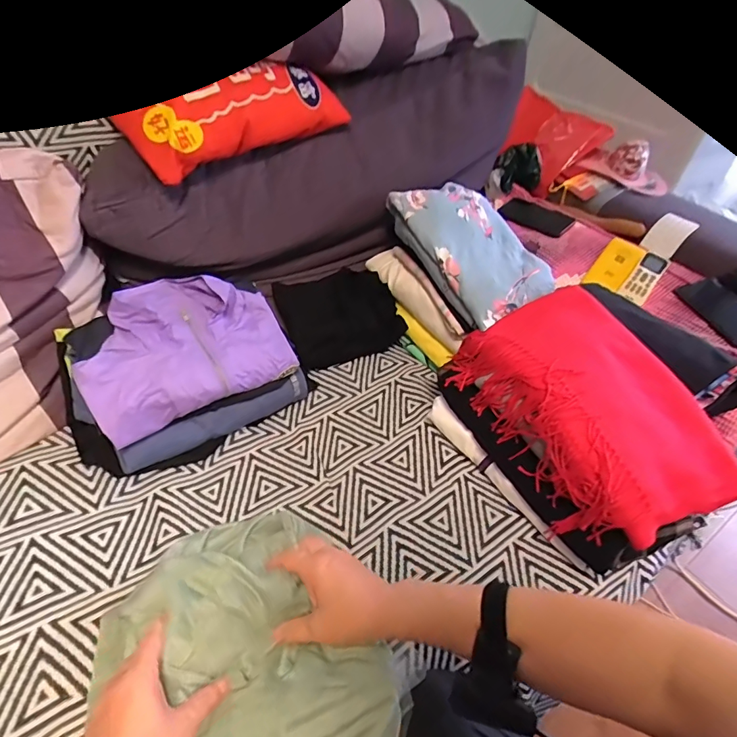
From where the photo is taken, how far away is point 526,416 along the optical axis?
59.9cm

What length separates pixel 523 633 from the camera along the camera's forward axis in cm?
36.1

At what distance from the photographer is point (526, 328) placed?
656 mm

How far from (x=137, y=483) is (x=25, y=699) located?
0.839ft

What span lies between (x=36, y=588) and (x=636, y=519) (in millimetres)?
706

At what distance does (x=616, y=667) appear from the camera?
1.066 feet

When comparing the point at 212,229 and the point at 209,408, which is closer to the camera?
the point at 209,408

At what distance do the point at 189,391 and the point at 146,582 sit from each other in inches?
9.62

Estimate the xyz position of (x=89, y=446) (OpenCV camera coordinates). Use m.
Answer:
(-0.401, 0.112, 0.646)

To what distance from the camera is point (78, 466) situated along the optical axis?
24.89 inches

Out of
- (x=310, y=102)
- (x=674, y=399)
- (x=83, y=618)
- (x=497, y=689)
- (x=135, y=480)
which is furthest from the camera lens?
(x=310, y=102)

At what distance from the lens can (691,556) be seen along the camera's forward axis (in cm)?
105.8

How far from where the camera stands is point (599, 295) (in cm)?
75.6

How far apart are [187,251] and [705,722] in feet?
2.646

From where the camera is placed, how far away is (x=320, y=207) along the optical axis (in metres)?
0.804

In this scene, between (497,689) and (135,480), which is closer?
(497,689)

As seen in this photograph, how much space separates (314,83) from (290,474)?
2.063ft

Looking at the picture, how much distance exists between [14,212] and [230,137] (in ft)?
1.051

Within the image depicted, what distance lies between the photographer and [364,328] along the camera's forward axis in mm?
867

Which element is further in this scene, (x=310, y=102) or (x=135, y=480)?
(x=310, y=102)

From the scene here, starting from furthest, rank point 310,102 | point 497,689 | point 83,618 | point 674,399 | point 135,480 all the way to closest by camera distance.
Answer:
point 310,102 > point 135,480 > point 674,399 > point 83,618 > point 497,689

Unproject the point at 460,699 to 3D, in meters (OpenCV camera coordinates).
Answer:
(0.082, 0.296, 0.401)

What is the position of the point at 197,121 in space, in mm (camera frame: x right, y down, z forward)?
(-250, -361, 656)
